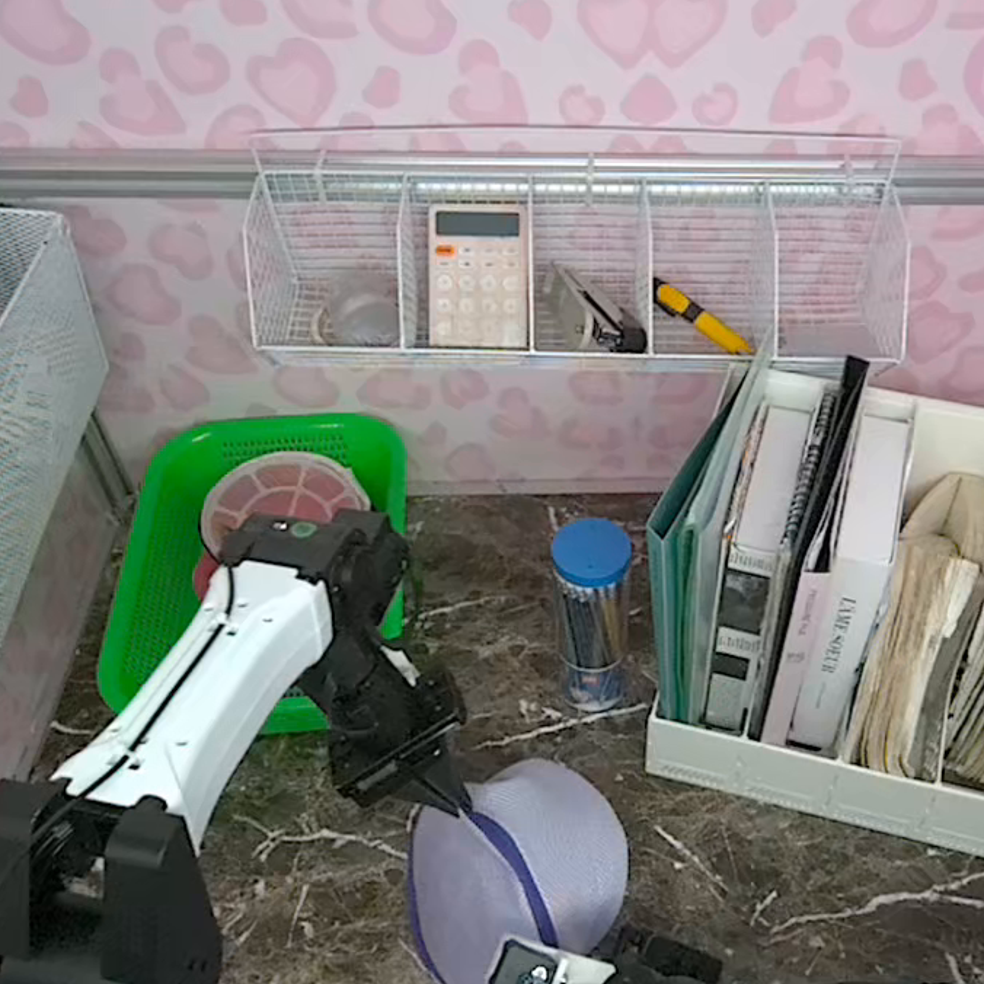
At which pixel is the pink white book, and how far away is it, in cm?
(840, 609), 85.6 cm
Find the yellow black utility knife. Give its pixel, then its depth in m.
(668, 296), 1.011 m
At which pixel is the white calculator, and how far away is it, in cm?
(478, 254), 96.1 cm
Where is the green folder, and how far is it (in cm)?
(684, 520), 76.6 cm
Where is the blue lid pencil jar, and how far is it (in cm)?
(593, 556), 90.4 cm
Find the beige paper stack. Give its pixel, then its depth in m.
(897, 725), 0.894 m
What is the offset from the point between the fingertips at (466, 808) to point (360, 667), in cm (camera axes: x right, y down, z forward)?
-5.8, -11.4, -10.4
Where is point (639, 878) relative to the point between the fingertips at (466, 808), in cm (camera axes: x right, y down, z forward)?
13.6, 8.5, 12.0
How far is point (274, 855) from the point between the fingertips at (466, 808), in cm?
24.3
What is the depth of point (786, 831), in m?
0.962
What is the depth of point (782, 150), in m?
0.973
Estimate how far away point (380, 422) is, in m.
1.190
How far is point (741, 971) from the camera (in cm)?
88.7
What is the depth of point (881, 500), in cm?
85.0
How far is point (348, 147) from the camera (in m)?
0.967
